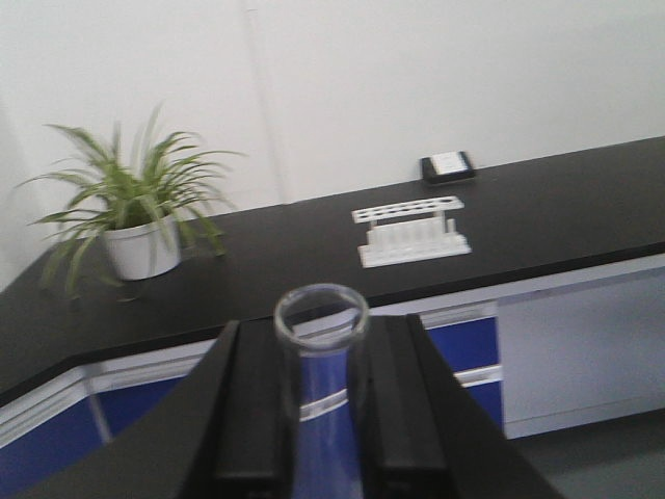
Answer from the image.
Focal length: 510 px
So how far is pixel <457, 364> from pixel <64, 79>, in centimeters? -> That's roughly 125.1 cm.
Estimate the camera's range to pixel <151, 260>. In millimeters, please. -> Close to 1157 mm.
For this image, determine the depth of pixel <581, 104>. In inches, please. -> Looks like 64.1 in.
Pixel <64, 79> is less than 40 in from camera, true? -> Nope
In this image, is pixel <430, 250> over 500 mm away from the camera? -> Yep
